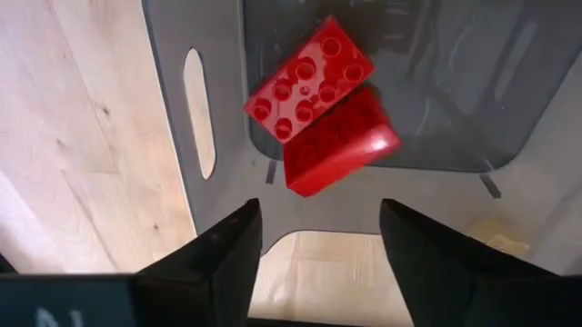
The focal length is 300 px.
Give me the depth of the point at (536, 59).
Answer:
15.3 cm, roughly.
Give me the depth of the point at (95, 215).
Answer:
25.1 cm, roughly.
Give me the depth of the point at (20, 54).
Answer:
17.2 cm, roughly.
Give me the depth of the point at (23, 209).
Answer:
25.2 cm, roughly.
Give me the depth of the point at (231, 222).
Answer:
8.6 cm, roughly.
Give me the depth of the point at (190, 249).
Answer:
6.9 cm, roughly.
